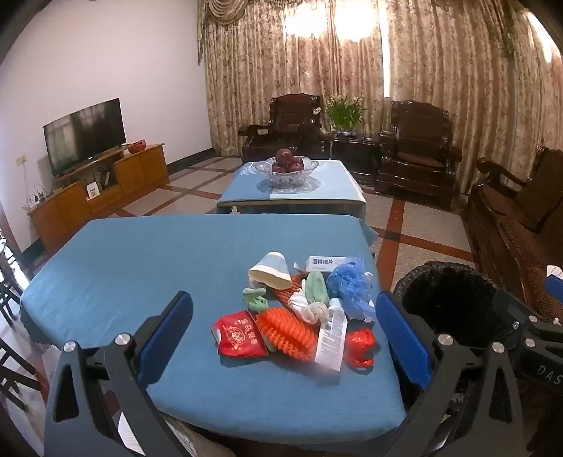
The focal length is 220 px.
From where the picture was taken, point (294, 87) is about 2596 mm away.
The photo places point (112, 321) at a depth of 353 mm.
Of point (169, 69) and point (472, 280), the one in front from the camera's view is point (472, 280).
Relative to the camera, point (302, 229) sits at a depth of 627 mm.
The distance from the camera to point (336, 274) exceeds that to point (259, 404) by 117 mm.
